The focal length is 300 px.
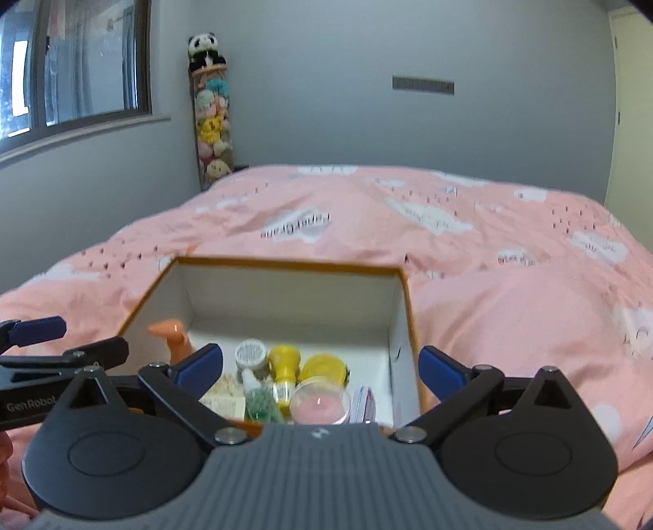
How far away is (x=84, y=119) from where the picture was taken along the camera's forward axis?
1.10 meters

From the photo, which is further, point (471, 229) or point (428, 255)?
point (471, 229)

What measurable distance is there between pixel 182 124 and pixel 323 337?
6.784 ft

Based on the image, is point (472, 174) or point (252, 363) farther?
point (472, 174)

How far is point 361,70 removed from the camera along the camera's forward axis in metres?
1.75

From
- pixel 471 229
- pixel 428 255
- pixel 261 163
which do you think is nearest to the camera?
pixel 428 255

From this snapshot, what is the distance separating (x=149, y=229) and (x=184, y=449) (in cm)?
81.6

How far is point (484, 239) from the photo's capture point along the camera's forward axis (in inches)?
26.55

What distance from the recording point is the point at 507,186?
1.06 m

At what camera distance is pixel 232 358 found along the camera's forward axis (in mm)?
382

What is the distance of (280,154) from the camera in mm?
2154

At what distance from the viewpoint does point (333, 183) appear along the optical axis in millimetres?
779

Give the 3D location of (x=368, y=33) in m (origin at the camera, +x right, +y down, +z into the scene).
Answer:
(0.322, -1.648, 1.592)

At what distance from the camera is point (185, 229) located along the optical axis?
71.9 cm

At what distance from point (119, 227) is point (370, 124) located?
5.723 feet

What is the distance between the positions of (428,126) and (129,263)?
198.7 cm

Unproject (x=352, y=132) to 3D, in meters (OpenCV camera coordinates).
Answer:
(0.216, -0.994, 1.977)

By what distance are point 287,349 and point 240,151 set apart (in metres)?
2.19

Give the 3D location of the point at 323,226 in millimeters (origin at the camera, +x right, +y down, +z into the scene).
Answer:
(3, -105, 668)

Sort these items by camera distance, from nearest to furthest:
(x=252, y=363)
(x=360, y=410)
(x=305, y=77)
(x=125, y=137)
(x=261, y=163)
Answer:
(x=360, y=410) → (x=252, y=363) → (x=125, y=137) → (x=305, y=77) → (x=261, y=163)

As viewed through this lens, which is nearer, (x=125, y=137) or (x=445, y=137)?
(x=125, y=137)

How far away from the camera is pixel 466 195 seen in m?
0.96

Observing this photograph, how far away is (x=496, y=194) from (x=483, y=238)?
448mm
